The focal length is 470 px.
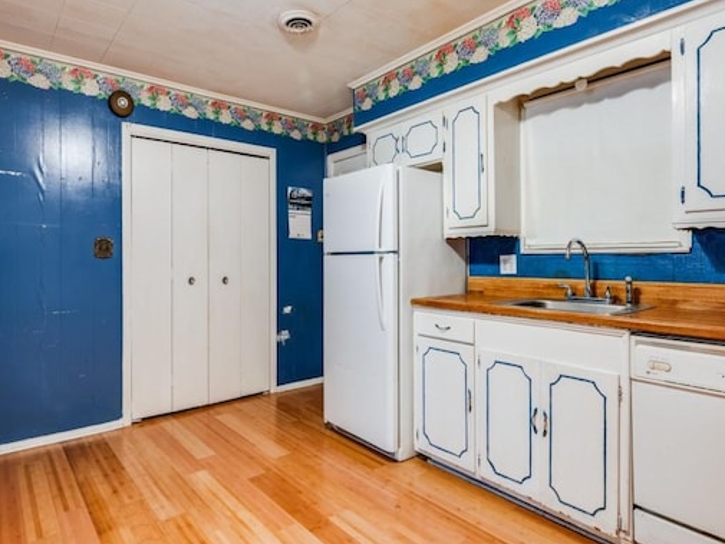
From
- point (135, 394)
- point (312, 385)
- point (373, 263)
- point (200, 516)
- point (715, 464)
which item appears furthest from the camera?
point (312, 385)

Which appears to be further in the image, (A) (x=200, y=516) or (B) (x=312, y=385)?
(B) (x=312, y=385)

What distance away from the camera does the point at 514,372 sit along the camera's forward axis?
2100mm

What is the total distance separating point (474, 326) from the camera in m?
2.28

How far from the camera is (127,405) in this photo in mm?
3208

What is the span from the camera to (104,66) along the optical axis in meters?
3.00

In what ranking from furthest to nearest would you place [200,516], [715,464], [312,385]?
[312,385] → [200,516] → [715,464]

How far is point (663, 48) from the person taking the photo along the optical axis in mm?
1861

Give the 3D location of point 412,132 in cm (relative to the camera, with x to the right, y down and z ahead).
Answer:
(32, -89, 292)

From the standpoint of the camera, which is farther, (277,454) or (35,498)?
(277,454)

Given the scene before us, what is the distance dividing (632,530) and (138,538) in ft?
6.28

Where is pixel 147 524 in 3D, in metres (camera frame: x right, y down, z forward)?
(-0.93, 1.09, 2.05)

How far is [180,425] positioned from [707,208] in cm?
320

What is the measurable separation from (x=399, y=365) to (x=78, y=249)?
2176mm

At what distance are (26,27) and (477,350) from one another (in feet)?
9.69

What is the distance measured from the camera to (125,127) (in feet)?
10.2

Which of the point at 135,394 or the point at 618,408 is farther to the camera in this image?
the point at 135,394

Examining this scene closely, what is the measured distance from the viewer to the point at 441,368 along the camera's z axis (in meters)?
2.45

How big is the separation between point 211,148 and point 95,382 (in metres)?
1.84

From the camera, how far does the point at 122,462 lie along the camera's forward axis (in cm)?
266

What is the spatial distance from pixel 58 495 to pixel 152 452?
0.56 m

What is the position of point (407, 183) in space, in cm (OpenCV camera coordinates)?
(25, -51, 263)

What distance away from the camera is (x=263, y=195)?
12.6 ft
